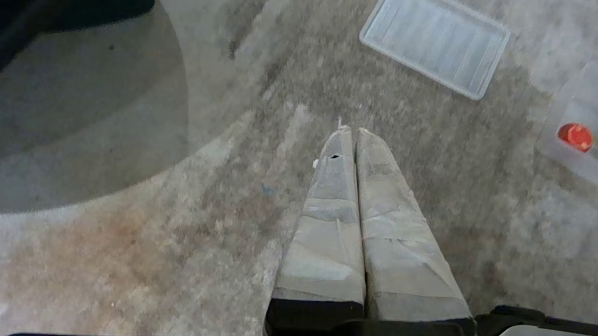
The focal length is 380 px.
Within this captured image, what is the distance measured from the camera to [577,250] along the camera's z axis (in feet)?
2.170

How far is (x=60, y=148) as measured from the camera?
0.695m

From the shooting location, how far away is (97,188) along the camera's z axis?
679 mm

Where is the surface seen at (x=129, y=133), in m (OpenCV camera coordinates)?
(-0.311, -0.064, 0.702)

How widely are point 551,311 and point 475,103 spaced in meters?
0.399

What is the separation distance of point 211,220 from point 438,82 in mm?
510

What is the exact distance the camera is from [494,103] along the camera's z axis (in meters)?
0.726

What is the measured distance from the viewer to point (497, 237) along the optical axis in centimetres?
66.6

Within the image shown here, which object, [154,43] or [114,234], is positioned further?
[154,43]

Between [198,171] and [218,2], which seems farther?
[218,2]

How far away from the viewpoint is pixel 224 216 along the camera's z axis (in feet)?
2.198

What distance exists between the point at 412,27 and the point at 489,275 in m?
0.504

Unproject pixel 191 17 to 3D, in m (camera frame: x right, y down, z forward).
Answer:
(-0.216, -0.302, 0.759)

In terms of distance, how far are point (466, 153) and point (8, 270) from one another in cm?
82.6

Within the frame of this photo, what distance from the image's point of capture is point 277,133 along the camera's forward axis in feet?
2.318

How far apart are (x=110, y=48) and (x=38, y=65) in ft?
0.443

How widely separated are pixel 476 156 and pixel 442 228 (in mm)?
155

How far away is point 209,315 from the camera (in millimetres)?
633

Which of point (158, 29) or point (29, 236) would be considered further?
point (158, 29)

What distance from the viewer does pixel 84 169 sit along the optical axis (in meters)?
0.687

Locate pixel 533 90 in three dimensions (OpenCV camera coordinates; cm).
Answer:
(47.6, -15.8, 73.3)
